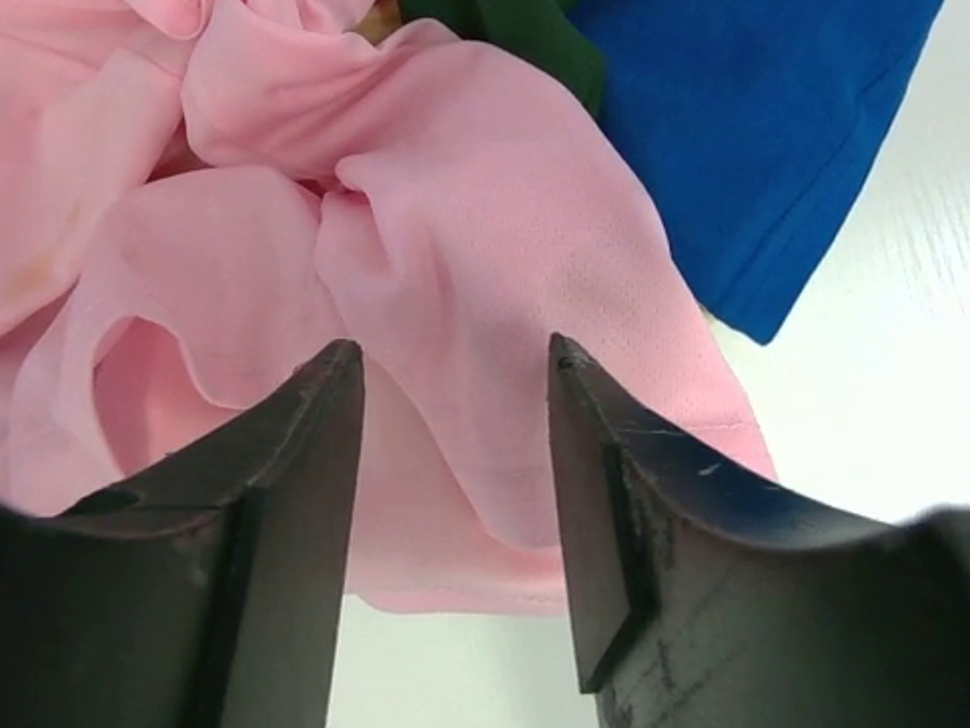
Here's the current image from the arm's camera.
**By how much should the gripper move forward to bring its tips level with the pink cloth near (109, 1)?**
15 centimetres

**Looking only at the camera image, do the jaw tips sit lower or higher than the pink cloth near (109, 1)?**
lower

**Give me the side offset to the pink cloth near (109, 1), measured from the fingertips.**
left: 12 centimetres

